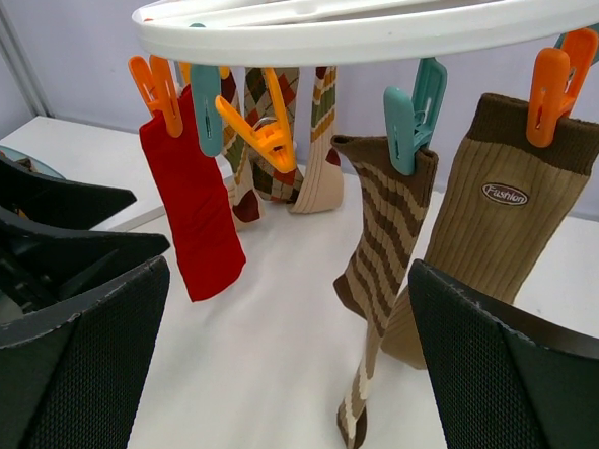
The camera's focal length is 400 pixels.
Which is nearest the camera out of pixel (x=421, y=426) and pixel (x=529, y=5)?
pixel (x=529, y=5)

What's the camera's distance to pixel (x=210, y=174), in cm? Just the number.
32.5

I'd like the distance from the camera to pixel (x=294, y=358). Give it in cm. Just the number.
44.8

What's the distance to pixel (x=67, y=389) from the camera position, in cm? Just the number.
8.4

Depth of pixel (x=409, y=425) from the viewer, in cm? Just the number.
39.9

Estimate the camera's range to pixel (x=555, y=284). Give it in cm. Just the number.
52.5

